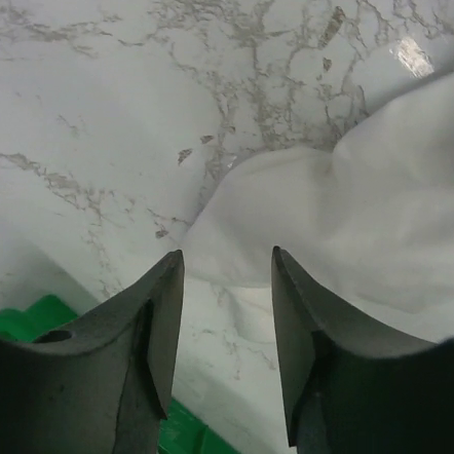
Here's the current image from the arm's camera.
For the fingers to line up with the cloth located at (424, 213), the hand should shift 8.8 cm right.
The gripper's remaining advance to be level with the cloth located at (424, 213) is 3.1 cm.
